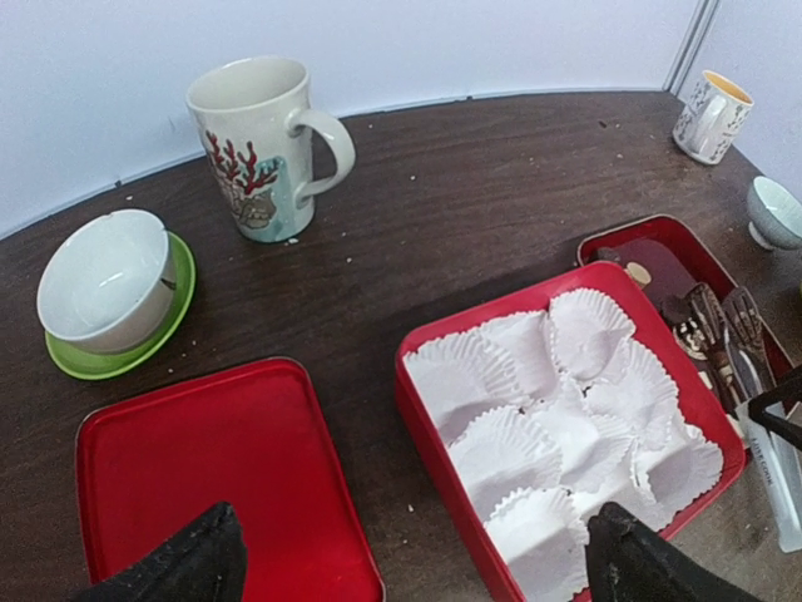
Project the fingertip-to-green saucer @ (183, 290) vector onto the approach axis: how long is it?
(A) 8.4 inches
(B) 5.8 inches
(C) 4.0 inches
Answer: A
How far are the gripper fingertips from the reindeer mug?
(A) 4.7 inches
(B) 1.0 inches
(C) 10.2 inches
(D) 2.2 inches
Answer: C
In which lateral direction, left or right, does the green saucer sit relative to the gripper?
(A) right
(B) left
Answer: B
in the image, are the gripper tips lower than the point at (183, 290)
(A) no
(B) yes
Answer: B
